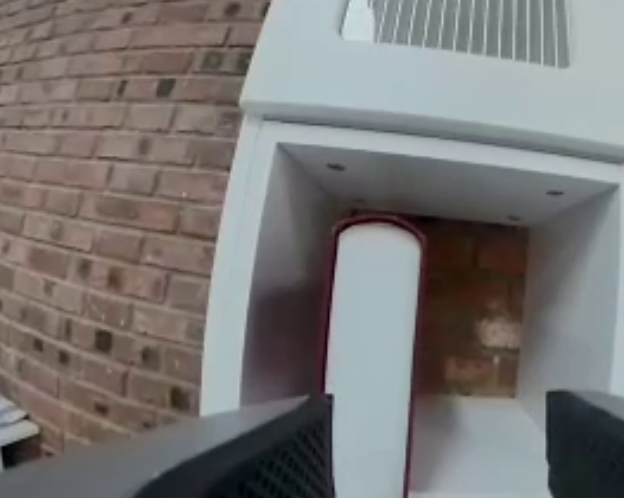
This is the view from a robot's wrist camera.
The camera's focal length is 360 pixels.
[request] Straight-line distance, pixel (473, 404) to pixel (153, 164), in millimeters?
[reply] I get 641 millimeters.
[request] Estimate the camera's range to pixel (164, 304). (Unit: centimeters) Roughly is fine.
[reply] Approximately 62 centimeters.
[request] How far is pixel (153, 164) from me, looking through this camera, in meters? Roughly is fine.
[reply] Roughly 0.66 meters.
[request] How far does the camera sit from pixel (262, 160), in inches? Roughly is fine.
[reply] Close to 10 inches.
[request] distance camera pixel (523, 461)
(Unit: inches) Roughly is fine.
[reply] Roughly 9 inches.
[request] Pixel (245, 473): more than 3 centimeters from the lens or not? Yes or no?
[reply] Yes
